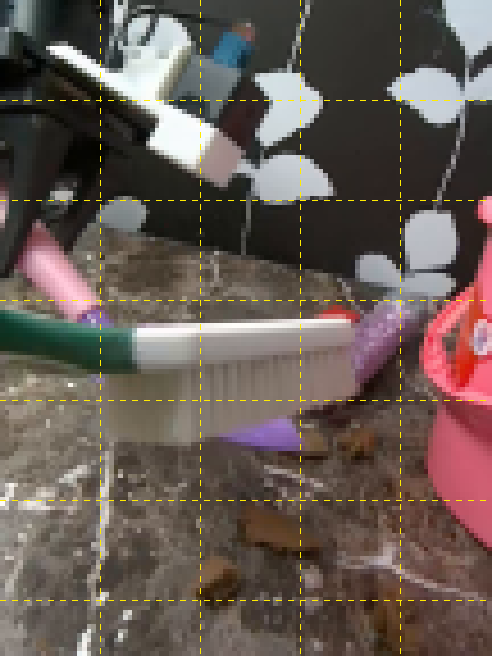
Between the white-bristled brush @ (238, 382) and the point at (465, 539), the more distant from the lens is the point at (465, 539).
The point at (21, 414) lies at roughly 0.33 m from the camera.
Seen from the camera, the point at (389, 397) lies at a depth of 0.43 m.
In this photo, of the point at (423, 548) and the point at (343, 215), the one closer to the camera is the point at (423, 548).
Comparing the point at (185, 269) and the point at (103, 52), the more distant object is the point at (185, 269).
